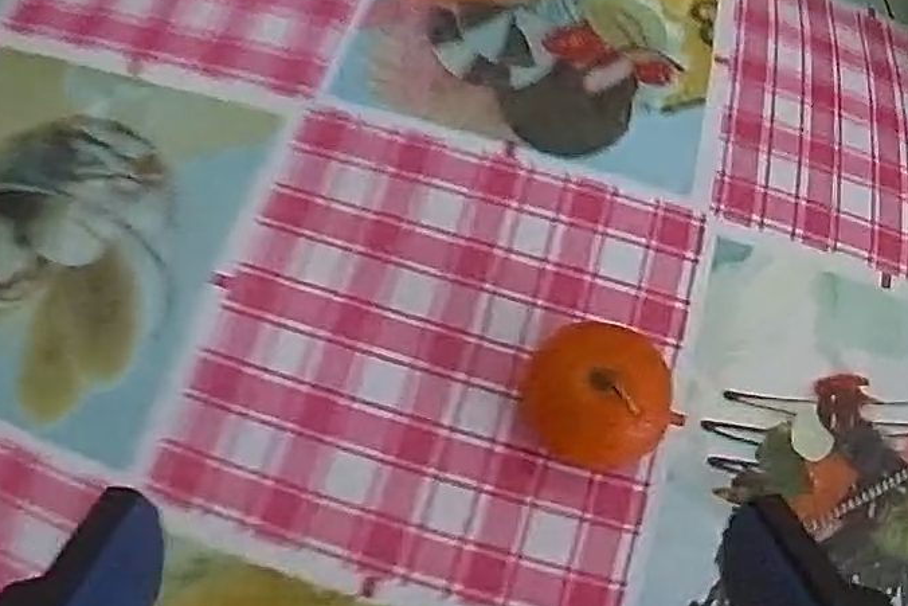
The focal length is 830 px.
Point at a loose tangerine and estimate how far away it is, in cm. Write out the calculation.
Pixel: (598, 394)
Endpoints: (517, 397), (672, 397)
Size in the image = 672 - 517 = 155 px
Real size ≈ 3.7 cm
Depth = focal length × real size / size in the image = 830 × 3.7 / 155 = 19.8 cm
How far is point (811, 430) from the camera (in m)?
0.214
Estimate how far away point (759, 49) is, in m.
0.269
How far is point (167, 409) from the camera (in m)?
0.207
